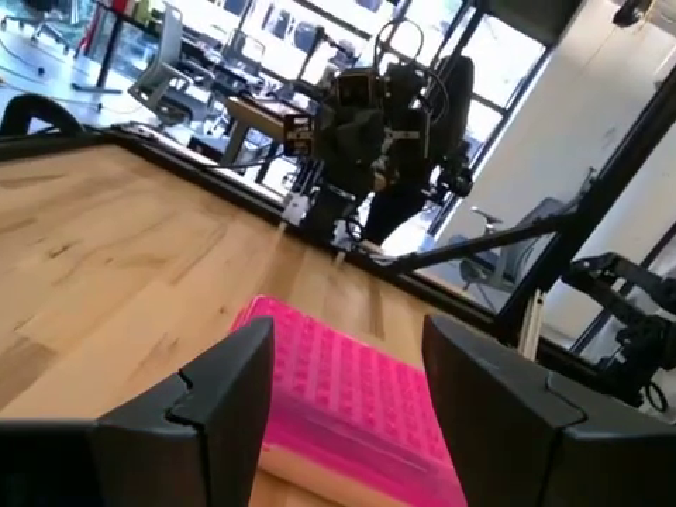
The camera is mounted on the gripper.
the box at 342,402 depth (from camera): 296 millimetres
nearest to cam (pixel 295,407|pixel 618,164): Pixel 295,407
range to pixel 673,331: 778 millimetres
